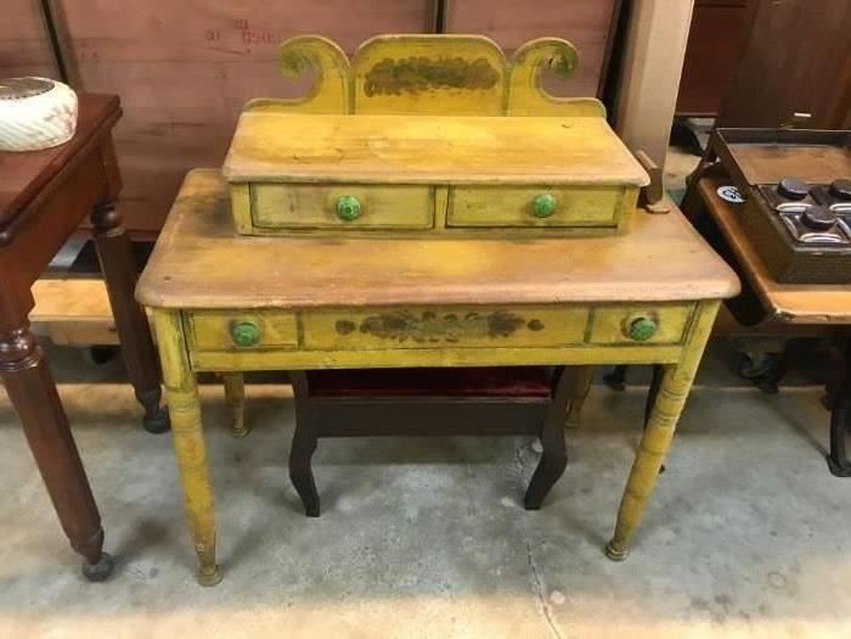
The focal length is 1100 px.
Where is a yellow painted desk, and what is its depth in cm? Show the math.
Location: (424, 315)
Edge pixels: (157, 315), (736, 291)
Size in the image = sqrt((736 - 157)^2 + (315 - 291)^2) = 579 px
Physical size: about 87.0 cm
Depth = focal length * physical size / size in the image = 1100 * 87.0 / 579 = 165.3 cm
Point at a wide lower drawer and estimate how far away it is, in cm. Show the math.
Location: (440, 329)
Edge pixels: (189, 332), (688, 325)
Size in the image = sqrt((688 - 189)^2 + (332 - 325)^2) = 499 px
Physical size: about 74.8 cm
Depth = focal length * physical size / size in the image = 1100 * 74.8 / 499 = 164.9 cm
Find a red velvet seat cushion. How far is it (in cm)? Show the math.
Location: (434, 381)
Edge pixels: (308, 384), (548, 381)
Size in the image = sqrt((548 - 308)^2 + (384 - 381)^2) = 240 px
Physical size: about 42.4 cm
Depth = focal length * physical size / size in the image = 1100 * 42.4 / 240 = 194.3 cm
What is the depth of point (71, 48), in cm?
204.2
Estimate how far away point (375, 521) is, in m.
2.102
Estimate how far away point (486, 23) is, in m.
2.038
